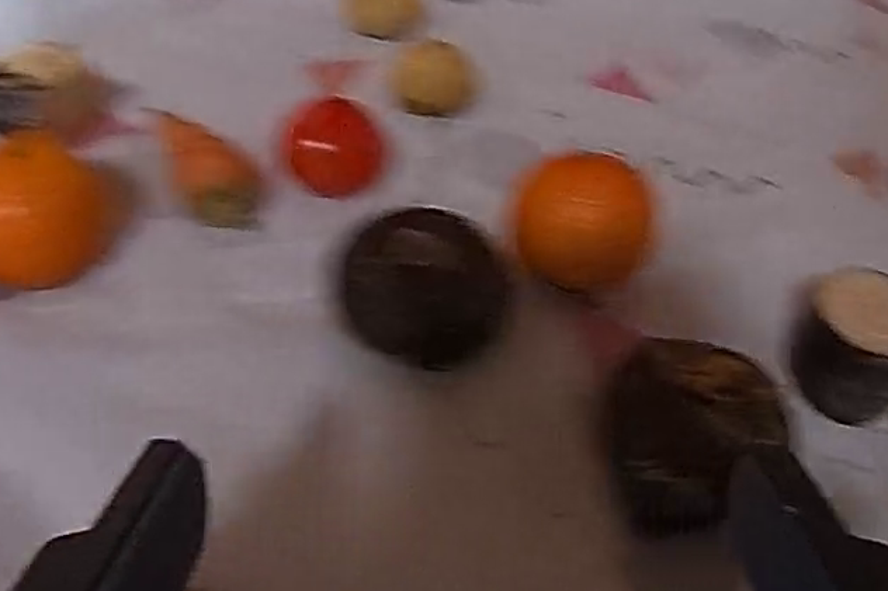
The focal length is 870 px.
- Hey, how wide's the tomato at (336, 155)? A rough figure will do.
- Around 1 in.
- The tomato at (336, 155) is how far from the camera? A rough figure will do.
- Around 9 in.
